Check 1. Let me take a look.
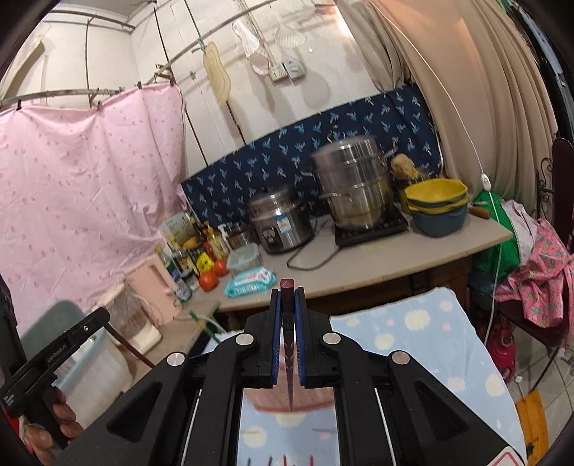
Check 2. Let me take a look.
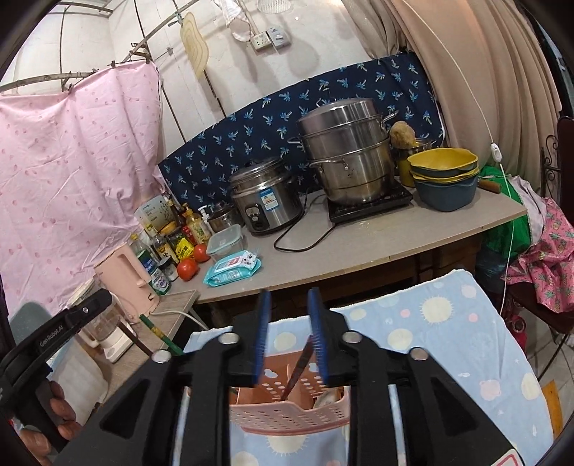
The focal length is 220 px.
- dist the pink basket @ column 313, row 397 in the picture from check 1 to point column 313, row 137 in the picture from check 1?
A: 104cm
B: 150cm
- A
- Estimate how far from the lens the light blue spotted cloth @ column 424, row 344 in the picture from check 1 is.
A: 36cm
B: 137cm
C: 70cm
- A
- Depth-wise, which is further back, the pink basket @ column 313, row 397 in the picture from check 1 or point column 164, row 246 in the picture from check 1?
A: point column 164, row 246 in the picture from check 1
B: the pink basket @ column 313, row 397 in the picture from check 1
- A
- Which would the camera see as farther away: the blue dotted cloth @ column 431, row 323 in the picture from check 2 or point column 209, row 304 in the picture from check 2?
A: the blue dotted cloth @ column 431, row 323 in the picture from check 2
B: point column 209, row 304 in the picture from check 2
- B
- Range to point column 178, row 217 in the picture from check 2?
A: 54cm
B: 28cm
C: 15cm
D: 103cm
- D
